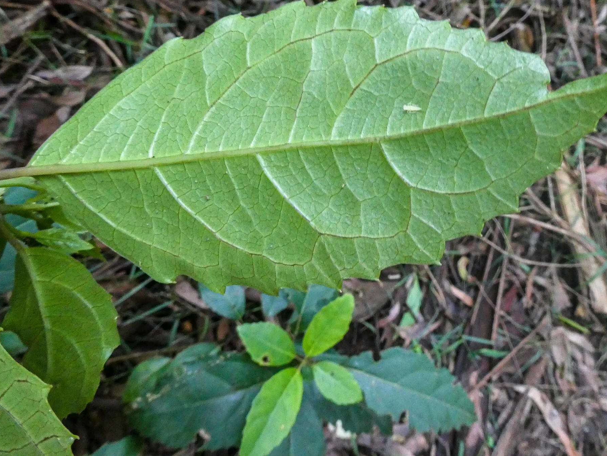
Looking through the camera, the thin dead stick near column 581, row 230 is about 20 inches away.
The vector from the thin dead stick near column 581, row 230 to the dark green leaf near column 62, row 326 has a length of 17 inches.
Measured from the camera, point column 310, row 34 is 8 inches away.
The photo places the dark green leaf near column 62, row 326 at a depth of 9 inches.
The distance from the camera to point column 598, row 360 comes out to 20 inches.
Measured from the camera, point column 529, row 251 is 20 inches away.
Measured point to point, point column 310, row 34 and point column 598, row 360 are 17 inches apart.
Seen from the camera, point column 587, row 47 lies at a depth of 21 inches.
